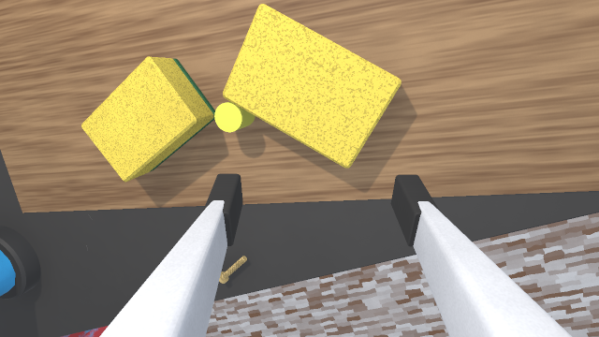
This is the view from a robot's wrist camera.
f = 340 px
How much lateral travel brings the tool tip in line with the bolt?
A: right: 7.5 cm B: left: 7.5 cm
B
Need to align with the sponge @ (309, 86): what's my horizontal and vertical correction?
Left: 0.1 cm, up: 1.7 cm
Please find the distance between the cylinder and the gripper's fingertips.
A: 13.4 cm B: 7.4 cm
A
If the end effector should aim straight at the surface at (493, 96), what in-plane move is needed?
A: right: 13.4 cm, up: 1.0 cm B: left: 13.4 cm, up: 1.0 cm
A
the move, not forward, that aims the claw at the surface at (561, 67)?
A: right: 17.2 cm, up: 3.2 cm B: left: 17.2 cm, down: 3.2 cm C: right: 17.2 cm, down: 3.2 cm D: left: 17.2 cm, up: 3.2 cm
A
